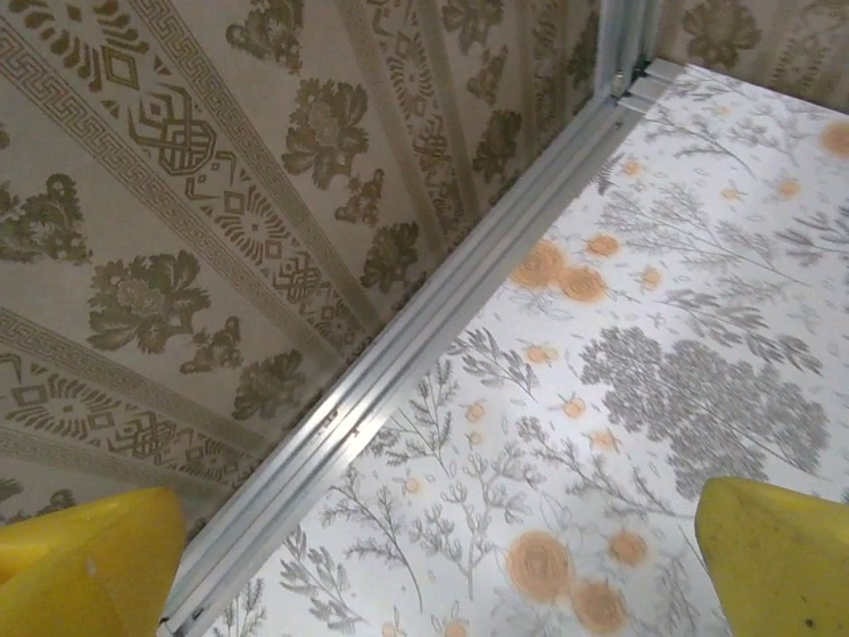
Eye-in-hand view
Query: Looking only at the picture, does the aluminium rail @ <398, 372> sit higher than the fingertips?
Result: yes
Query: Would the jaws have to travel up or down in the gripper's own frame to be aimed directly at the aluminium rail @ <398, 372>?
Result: down
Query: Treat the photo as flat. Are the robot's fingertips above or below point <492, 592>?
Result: above
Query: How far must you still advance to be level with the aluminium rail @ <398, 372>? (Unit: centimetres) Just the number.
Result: 29.2
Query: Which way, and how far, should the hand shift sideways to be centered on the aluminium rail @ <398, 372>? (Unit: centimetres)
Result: left by 2.8
